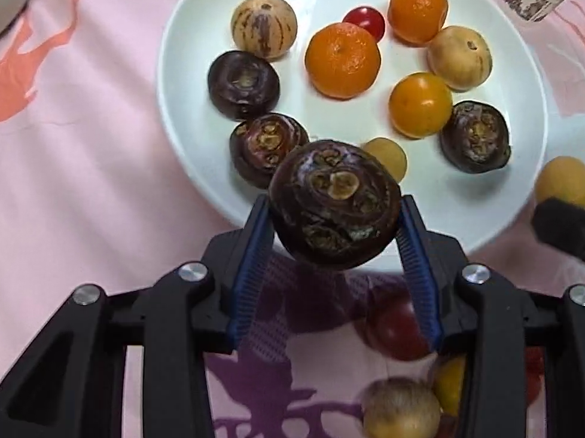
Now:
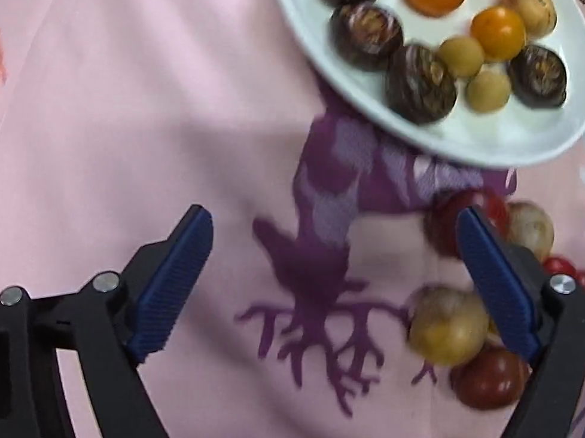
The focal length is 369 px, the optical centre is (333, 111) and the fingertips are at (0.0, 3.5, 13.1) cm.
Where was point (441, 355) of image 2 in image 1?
out of view
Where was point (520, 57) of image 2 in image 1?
[451, 123]
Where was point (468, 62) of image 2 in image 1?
[386, 156]
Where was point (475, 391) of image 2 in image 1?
out of view
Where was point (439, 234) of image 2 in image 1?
[377, 340]
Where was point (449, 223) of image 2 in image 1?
[384, 327]
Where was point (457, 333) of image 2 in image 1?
[406, 426]
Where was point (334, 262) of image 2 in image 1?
[278, 376]
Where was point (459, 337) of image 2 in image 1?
[410, 428]
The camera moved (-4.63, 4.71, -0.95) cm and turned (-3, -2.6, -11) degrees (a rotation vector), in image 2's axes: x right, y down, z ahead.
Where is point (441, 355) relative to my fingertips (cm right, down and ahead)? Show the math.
Same point in image 1: out of view, so can't triangulate
Depth ~ 13.7 cm
Right of the camera ~ 5.0 cm
Down from the camera ~ 11.3 cm
From the fingertips = (right, down, depth) - fingertips = (5.0, 11.3, 13.7) - (0.0, 3.5, 13.1) = (5.0, 7.8, 0.6) cm
Is that point where the fingertips would close? no
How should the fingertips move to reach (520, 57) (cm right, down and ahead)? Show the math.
Same point in image 1: (451, 123)
Lens distortion: too large to triangulate
Depth ~ 22.3 cm
Right of the camera ~ 12.6 cm
Down from the camera ~ -3.6 cm
From the fingertips = (right, down, depth) - fingertips = (12.6, -3.6, 22.3) - (0.0, 3.5, 13.1) = (12.6, -7.1, 9.2) cm
Is that point where the fingertips would close? no
